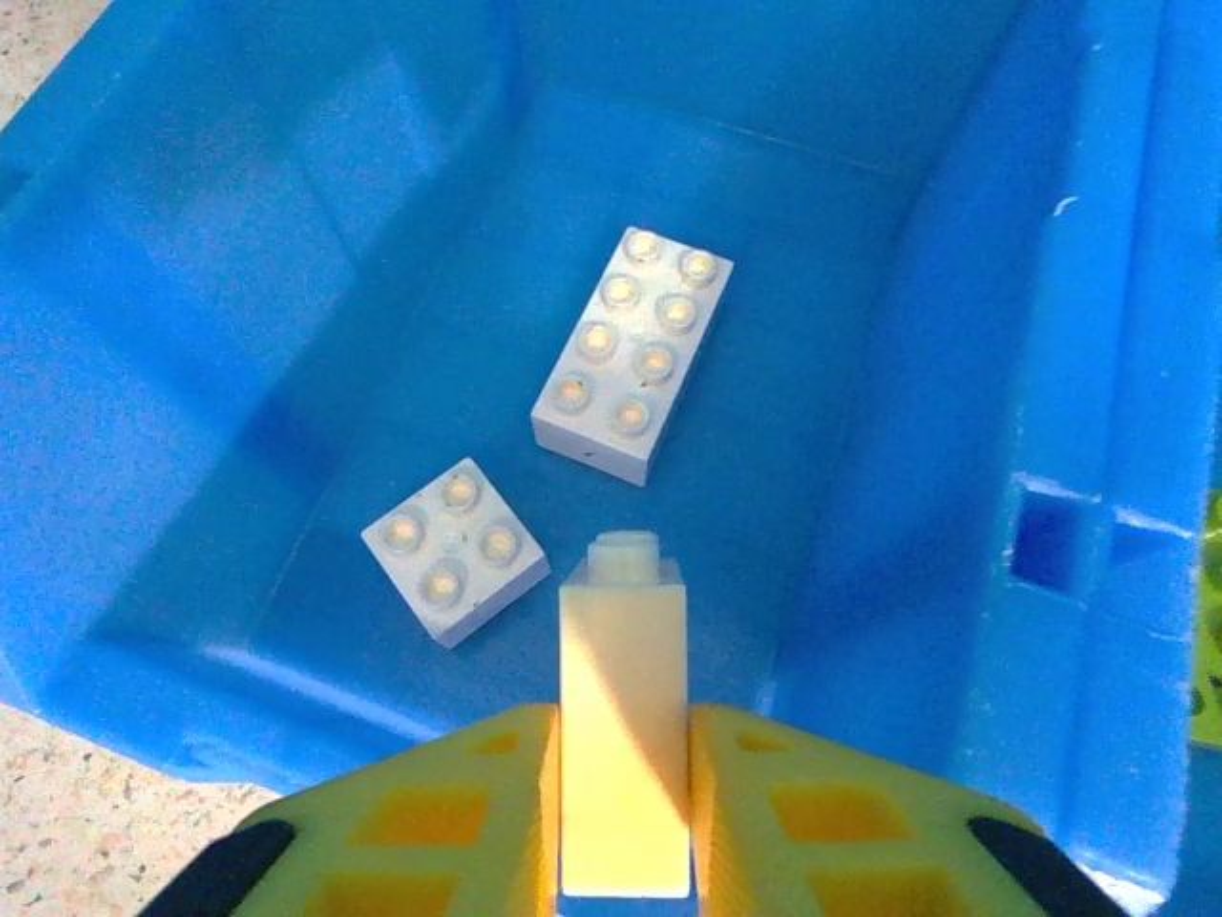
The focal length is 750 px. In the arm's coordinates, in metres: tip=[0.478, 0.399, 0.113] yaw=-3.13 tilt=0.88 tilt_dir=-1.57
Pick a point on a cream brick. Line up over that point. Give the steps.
Cream brick: at (623, 660)
Where the gripper would land: (624, 743)
Error right in the picture ≈ 0.000 m
Error up in the picture ≈ 0.009 m
Picture right, in the arm's axes = (cos(yaw), sin(yaw)) = (cos(-3.13), sin(-3.13)) = (-1.000, -0.012)
Picture up, in the arm's axes = (-sin(yaw), cos(yaw)) = (0.012, -1.000)
Move = error right * picture right + error up * picture up = 0.000 * (-1.000, -0.012) + 0.009 * (0.012, -1.000) = (0.000, -0.009) m
New position = tip + move = (0.478, 0.399) + (0.000, -0.009) = (0.478, 0.390) m
Length of the move = sqrt(0.000^2 + (-0.009)^2) = 0.009 m
Lined up before the move (within 0.02 m)? 0.009 < 0.02, so yes
